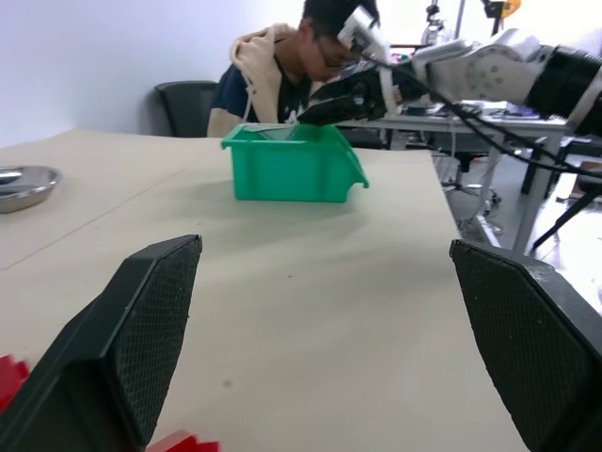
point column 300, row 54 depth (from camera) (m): 0.76
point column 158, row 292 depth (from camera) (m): 0.07
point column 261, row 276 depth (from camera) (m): 0.33
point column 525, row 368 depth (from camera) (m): 0.07
